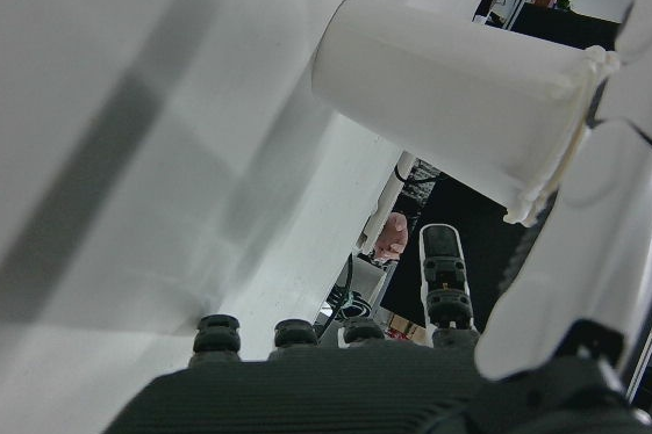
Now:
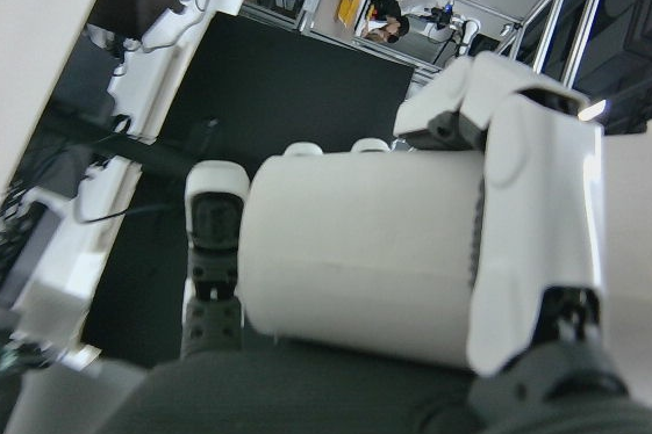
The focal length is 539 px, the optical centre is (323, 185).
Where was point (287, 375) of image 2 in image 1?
on the gripper
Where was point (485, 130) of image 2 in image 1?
moved
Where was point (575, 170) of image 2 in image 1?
moved
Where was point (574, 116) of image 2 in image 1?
on the gripper
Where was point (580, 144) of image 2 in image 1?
moved
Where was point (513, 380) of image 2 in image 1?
on the gripper
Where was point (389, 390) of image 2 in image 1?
on the gripper
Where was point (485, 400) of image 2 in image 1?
on the gripper
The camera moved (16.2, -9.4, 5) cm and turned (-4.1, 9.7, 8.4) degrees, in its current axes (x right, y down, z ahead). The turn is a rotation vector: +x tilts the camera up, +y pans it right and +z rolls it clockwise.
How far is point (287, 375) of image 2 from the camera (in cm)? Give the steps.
Same point in image 1: it moves with the camera, so can't triangulate
Depth by eye ≈ 10.3 cm
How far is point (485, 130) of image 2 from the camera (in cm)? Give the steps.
Same point in image 1: it moved, so can't triangulate
Depth by eye ≈ 9.8 cm
